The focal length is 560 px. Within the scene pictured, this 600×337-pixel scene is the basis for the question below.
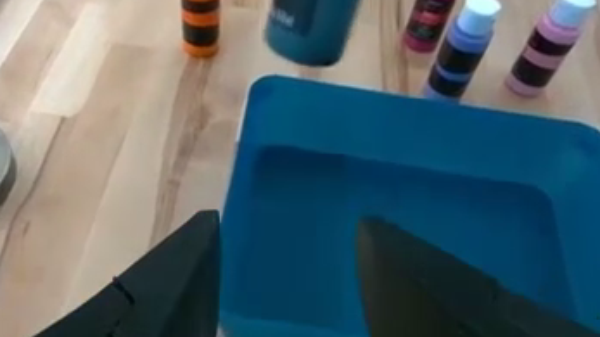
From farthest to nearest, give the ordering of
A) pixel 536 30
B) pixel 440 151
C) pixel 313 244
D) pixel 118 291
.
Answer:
1. pixel 536 30
2. pixel 440 151
3. pixel 313 244
4. pixel 118 291

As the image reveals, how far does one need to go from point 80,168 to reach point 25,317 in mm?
120

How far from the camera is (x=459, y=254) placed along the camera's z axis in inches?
16.48

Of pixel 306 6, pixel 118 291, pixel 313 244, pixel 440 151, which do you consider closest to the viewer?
pixel 118 291

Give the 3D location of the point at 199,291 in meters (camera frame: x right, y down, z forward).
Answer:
(-0.015, 0.018, 0.081)

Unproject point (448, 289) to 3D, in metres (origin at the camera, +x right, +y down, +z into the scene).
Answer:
(0.019, 0.016, 0.077)

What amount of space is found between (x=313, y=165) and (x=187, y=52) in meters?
0.166

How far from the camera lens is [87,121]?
0.446 meters

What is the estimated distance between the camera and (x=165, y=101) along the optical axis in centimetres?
47.0

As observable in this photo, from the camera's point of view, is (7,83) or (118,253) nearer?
(118,253)

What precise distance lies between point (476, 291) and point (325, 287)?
0.319 metres

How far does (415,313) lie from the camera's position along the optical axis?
0.268 feet

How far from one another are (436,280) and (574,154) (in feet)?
1.310

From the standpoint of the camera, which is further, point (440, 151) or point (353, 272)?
point (440, 151)

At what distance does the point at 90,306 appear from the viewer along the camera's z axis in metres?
0.068

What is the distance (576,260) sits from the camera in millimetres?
415

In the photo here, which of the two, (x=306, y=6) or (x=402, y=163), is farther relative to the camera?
(x=402, y=163)

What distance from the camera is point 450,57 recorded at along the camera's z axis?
470 mm

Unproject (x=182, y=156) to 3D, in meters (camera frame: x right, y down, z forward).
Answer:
(-0.094, -0.010, 0.439)

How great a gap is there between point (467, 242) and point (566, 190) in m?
0.088

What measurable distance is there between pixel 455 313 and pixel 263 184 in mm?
362

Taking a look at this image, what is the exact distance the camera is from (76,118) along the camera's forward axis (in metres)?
0.446

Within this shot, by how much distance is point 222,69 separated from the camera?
0.500 metres
